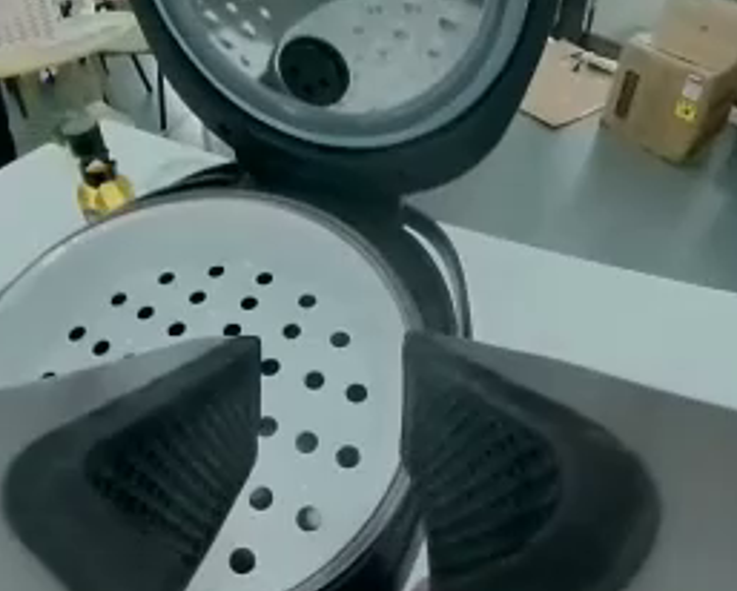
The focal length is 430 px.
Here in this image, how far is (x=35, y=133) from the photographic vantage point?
6.160 feet

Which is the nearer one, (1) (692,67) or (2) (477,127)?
(2) (477,127)

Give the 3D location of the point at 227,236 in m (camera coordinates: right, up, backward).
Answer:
(-0.088, 0.034, -0.266)

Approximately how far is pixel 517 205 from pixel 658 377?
136.2cm

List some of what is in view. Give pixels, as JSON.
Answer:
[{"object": "tray", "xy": [153, 299]}]

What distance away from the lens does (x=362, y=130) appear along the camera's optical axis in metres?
0.239

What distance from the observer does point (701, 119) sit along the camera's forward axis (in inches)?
61.35

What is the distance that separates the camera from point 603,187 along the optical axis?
171.2 centimetres

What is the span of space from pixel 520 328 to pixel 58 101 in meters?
2.869

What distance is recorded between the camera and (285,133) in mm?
263

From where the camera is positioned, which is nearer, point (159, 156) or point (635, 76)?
point (159, 156)

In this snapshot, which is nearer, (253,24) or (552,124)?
(253,24)

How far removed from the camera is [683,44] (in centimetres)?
154.6

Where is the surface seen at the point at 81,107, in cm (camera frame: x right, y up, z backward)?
(-169.4, 97.2, -205.2)

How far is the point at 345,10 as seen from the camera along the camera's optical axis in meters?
0.185

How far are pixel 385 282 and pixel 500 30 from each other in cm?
13.6

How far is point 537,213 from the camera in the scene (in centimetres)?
163.7

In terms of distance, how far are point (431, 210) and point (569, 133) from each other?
0.911m
